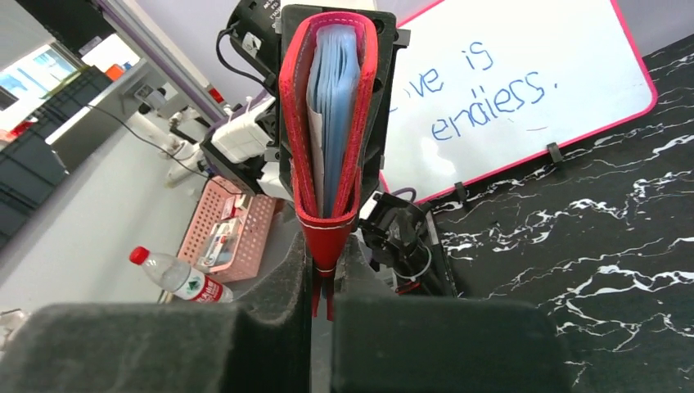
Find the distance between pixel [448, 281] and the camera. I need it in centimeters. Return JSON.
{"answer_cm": 52.3}
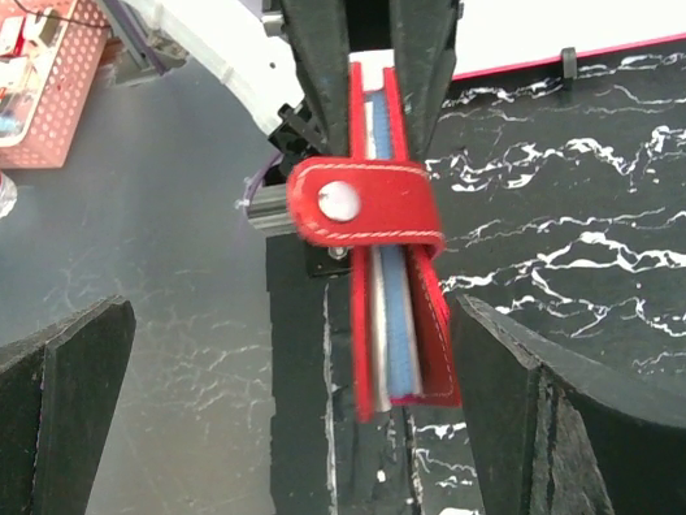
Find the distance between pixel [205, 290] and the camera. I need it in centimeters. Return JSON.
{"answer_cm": 58.2}
